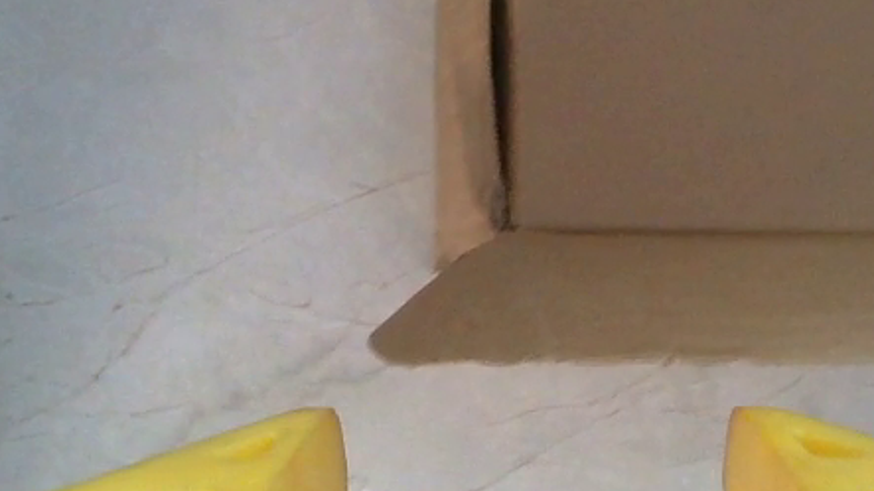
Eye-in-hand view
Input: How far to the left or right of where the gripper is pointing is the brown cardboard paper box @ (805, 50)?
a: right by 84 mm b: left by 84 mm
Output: a: right by 84 mm
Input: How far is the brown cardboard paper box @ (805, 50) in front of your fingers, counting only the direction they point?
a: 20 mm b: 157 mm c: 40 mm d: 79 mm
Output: b: 157 mm
